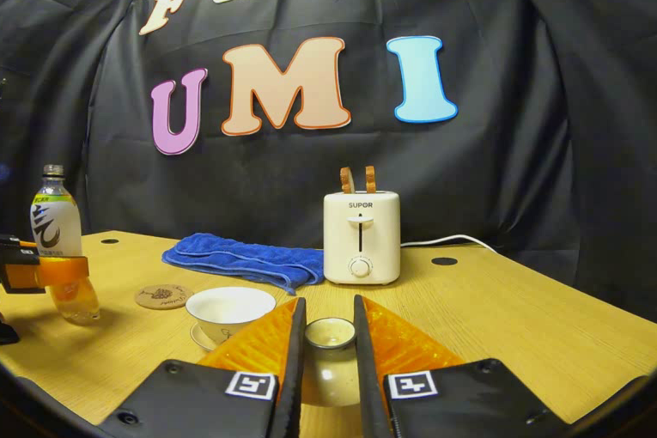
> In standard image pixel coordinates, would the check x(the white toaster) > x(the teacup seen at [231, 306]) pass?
yes
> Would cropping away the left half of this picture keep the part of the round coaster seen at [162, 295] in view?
no
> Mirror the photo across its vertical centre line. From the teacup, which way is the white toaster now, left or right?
left
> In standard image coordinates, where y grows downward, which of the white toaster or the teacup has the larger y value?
the teacup
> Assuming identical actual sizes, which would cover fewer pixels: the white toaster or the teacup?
the white toaster
